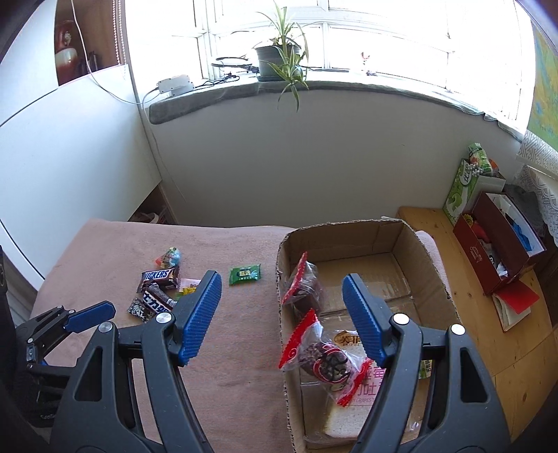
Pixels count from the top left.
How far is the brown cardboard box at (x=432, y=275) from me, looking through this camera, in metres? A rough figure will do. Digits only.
0.19
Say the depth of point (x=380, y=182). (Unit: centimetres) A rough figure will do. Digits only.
69
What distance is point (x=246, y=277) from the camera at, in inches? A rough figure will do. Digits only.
11
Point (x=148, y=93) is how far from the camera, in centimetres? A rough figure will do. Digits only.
54
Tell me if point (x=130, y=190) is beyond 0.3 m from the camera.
Yep.
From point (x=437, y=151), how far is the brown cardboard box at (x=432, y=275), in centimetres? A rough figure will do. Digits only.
60
